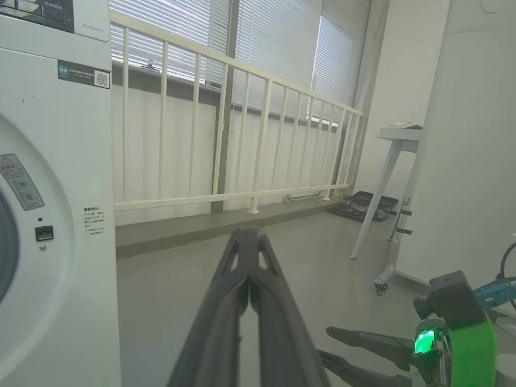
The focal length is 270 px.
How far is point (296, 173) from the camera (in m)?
2.088
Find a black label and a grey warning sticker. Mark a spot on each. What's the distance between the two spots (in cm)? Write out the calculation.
Black label: at (83, 73), depth ≈ 35.1 cm
Grey warning sticker: at (16, 182), depth ≈ 33.4 cm
Offset in the image plane ≈ 16.4 cm
Depth offset = 35.1 - 33.4 = 1.7 cm
Distance = sqrt(offset in the image plane^2 + depth offset^2) = sqrt(16.4^2 + 1.7^2) = 16.5 cm
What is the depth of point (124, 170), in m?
1.245
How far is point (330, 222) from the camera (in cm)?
209.5
